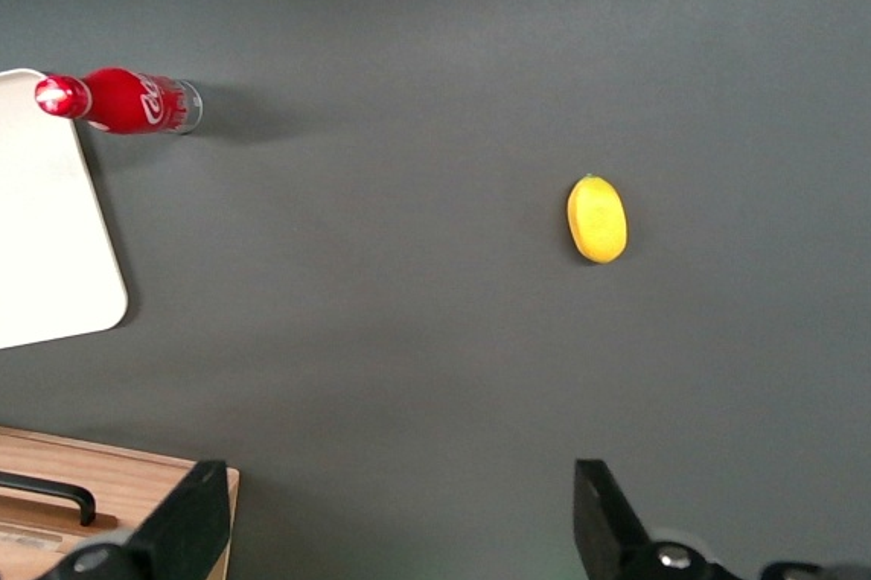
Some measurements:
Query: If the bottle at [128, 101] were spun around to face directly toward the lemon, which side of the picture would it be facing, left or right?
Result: right
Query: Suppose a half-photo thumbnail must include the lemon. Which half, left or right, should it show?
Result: right
